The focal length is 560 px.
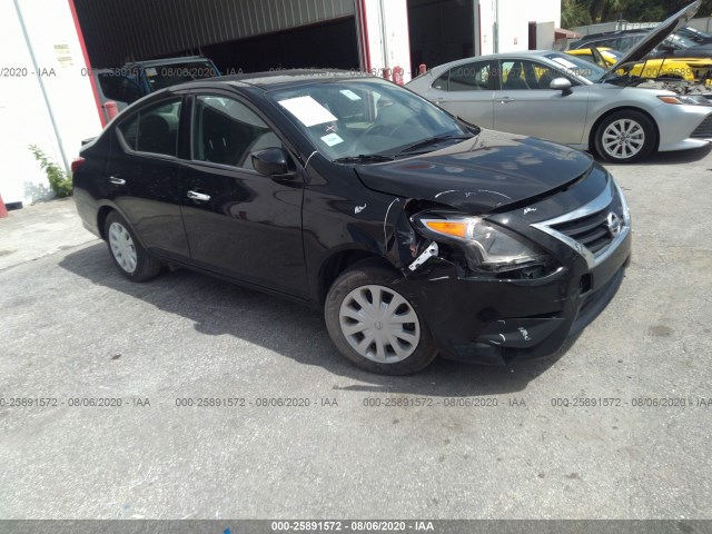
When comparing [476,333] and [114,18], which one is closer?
[476,333]

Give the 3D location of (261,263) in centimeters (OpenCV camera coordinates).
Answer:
(-61, -3, 364)

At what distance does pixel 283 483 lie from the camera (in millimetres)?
2529

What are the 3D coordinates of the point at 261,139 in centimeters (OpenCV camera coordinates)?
(-59, -80, 354)

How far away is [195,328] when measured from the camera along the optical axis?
13.2 ft

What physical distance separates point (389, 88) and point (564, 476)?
9.91 feet

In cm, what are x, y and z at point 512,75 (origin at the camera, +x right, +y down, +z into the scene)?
(218, -268, 786)

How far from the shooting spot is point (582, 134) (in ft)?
24.5

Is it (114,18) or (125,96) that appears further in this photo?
(114,18)

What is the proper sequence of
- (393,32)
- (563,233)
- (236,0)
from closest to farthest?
1. (563,233)
2. (393,32)
3. (236,0)

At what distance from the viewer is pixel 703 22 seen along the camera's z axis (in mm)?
28094

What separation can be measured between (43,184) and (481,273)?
24.6 ft

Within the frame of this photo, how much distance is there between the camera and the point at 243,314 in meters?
4.16

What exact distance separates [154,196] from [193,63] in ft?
21.7

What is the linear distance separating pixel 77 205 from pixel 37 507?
11.2ft

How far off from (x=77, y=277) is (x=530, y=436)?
4.36 meters

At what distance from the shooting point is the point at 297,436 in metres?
2.82

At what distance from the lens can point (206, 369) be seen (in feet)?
11.4

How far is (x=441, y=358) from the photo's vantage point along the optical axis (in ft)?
11.0

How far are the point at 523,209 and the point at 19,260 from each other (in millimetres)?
5337

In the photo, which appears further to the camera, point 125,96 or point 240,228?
point 125,96

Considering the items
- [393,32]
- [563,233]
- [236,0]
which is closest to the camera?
[563,233]

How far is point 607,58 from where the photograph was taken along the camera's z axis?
10.7 meters
